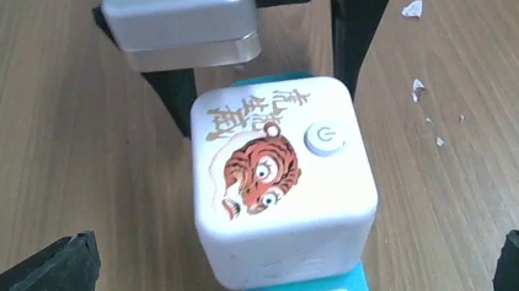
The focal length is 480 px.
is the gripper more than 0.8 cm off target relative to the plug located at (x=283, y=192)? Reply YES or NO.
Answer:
YES
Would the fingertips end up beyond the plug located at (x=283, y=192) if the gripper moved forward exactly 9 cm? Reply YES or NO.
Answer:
YES
